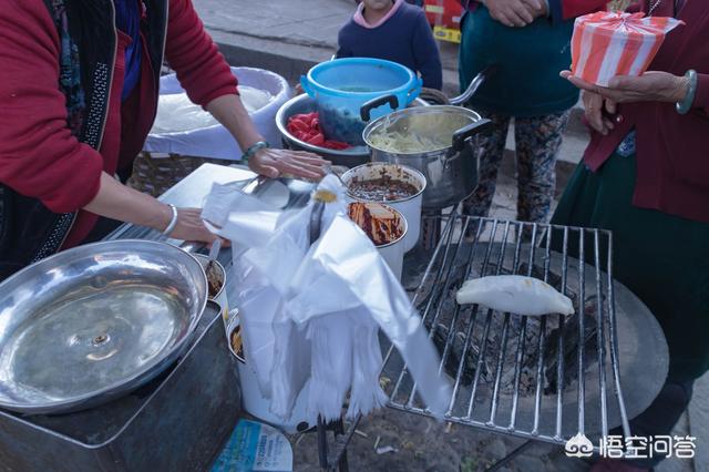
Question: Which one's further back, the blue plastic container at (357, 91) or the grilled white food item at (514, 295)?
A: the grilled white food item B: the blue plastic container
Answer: B

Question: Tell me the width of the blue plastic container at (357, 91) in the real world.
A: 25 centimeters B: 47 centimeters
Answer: A

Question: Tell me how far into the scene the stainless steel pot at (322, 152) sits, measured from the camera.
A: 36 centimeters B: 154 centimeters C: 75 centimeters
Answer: B

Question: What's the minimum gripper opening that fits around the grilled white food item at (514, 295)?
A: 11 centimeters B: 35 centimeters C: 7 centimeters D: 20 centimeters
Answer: C

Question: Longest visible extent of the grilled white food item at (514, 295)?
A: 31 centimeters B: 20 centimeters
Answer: B

